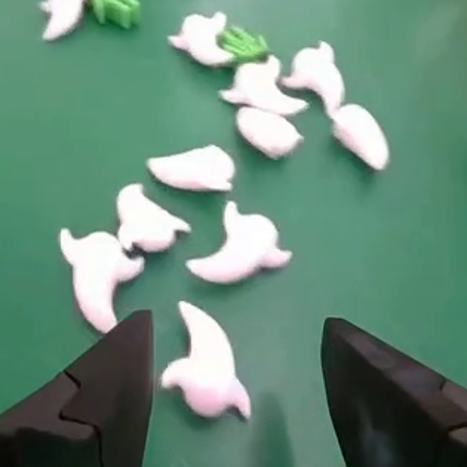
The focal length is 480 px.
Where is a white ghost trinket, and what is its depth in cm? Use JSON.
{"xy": [206, 365], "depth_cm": 13.6}
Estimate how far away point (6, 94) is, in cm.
19.5
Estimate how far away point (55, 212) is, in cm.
16.6
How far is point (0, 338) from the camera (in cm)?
14.1
